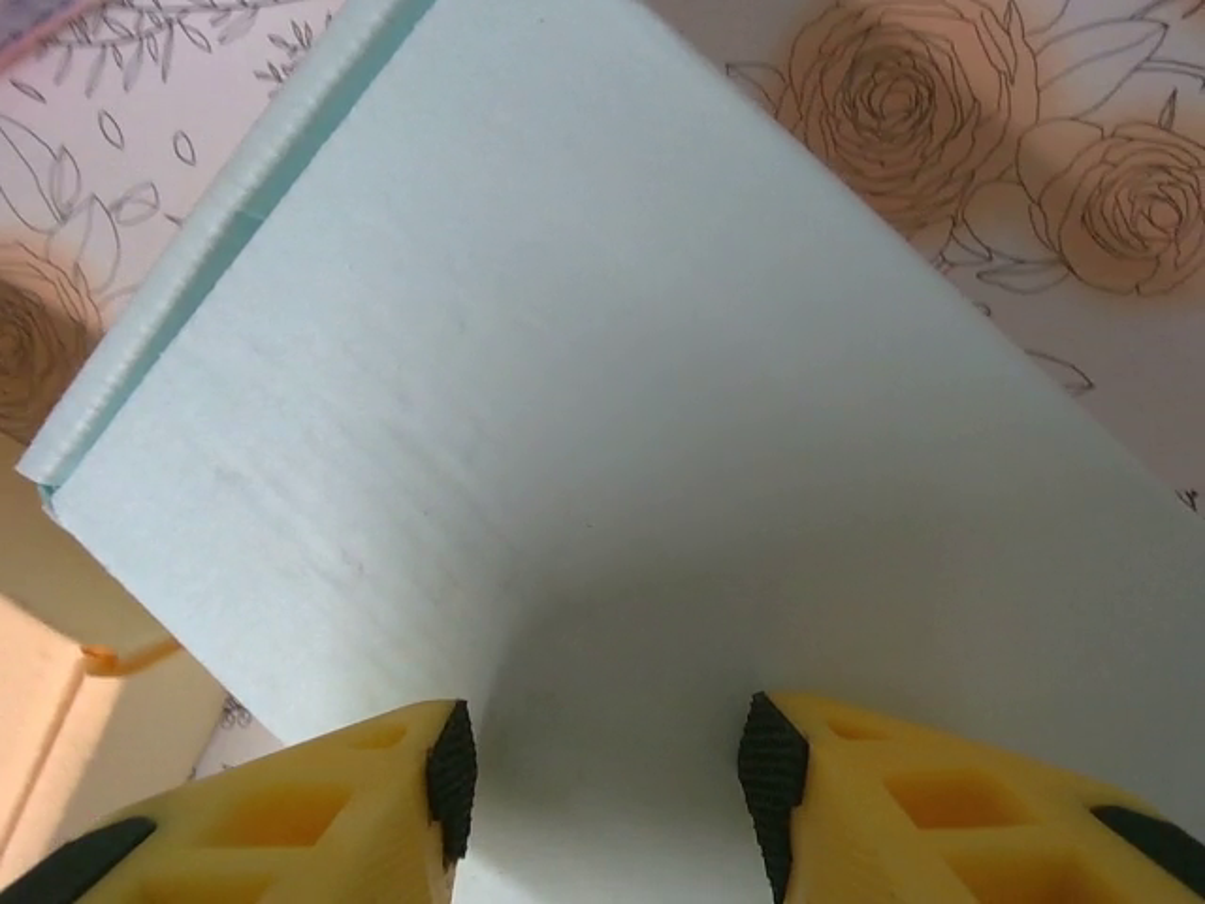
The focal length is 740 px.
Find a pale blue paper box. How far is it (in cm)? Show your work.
Position in the image: (567, 377)
Edges: (483, 782), (945, 281)
Size in the image = sqrt((945 - 483)**2 + (782 - 281)**2) = 682 px
Physical size ~ 8.4 cm
Distance = focal length * physical size / size in the image = 740 * 8.4 / 682 = 9.1 cm
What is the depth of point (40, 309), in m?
0.145
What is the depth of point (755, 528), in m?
0.088
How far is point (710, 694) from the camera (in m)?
0.091
